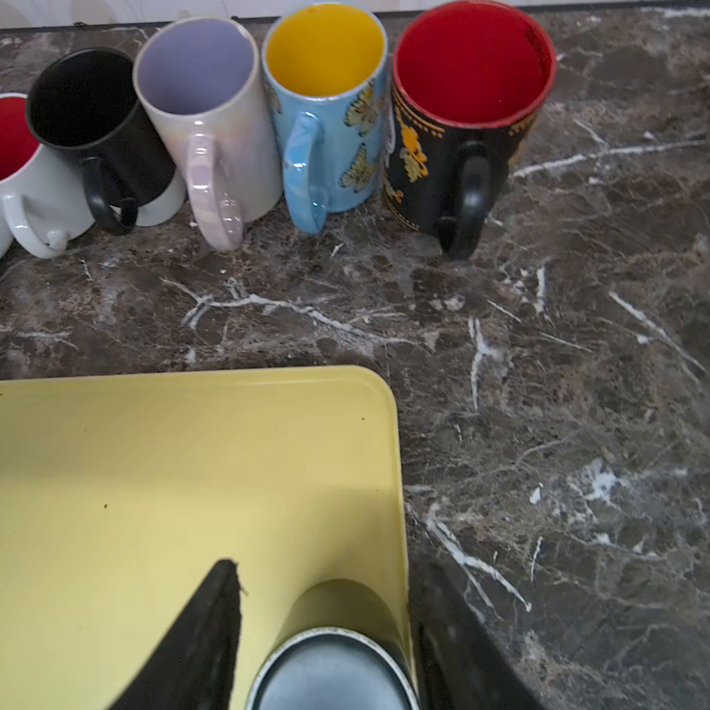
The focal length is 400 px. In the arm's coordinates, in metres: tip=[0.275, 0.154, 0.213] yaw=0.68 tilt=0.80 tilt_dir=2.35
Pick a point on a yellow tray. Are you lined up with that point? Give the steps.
Yellow tray: at (83, 489)
Going straight down, the gripper lands at: (349, 523)
Gap right in the image ≈ -0.203 m
Gap up in the image ≈ 0.023 m
Image right, in the arm's axes = (cos(yaw), sin(yaw)) = (cos(0.68), sin(0.68)) = (0.778, 0.629)
Image up, in the arm's axes = (-sin(yaw), cos(yaw)) = (-0.629, 0.778)
Move = gap right × image right + gap up × image up = -0.203 × (0.778, 0.629) + 0.023 × (-0.629, 0.778) = (-0.172, -0.110) m
New position = tip + move = (0.275, 0.154) + (-0.172, -0.110) = (0.103, 0.044) m
Length of the move = √((-0.172)² + (-0.110)²) = 0.204 m
Lined up (within 0.02 m)? 0.204 ≥ 0.02, so no
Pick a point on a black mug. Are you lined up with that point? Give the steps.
Black mug: at (86, 116)
Going straight down, the gripper lands at: (349, 523)
Gap right in the image ≈ -0.205 m
Gap up in the image ≈ 0.293 m
Image right, in the arm's axes = (cos(yaw), sin(yaw)) = (cos(0.68), sin(0.68)) = (0.778, 0.629)
Image up, in the arm's axes = (-sin(yaw), cos(yaw)) = (-0.629, 0.778)
Move = gap right × image right + gap up × image up = -0.205 × (0.778, 0.629) + 0.293 × (-0.629, 0.778) = (-0.344, 0.099) m
New position = tip + move = (0.275, 0.154) + (-0.344, 0.099) = (-0.069, 0.253) m
Length of the move = √((-0.344)² + 0.099²) = 0.358 m
Lined up (within 0.02 m)? 0.358 ≥ 0.02, so no
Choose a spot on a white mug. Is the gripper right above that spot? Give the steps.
White mug: at (43, 198)
Going straight down, the gripper lands at: (349, 523)
Gap right in the image ≈ -0.240 m
Gap up in the image ≈ 0.231 m
Image right, in the arm's axes = (cos(yaw), sin(yaw)) = (cos(0.68), sin(0.68)) = (0.778, 0.629)
Image up, in the arm's axes = (-sin(yaw), cos(yaw)) = (-0.629, 0.778)
Move = gap right × image right + gap up × image up = -0.240 × (0.778, 0.629) + 0.231 × (-0.629, 0.778) = (-0.332, 0.029) m
New position = tip + move = (0.275, 0.154) + (-0.332, 0.029) = (-0.057, 0.183) m
Length of the move = √((-0.332)² + 0.029²) = 0.333 m
Lined up (within 0.02 m)? 0.333 ≥ 0.02, so no
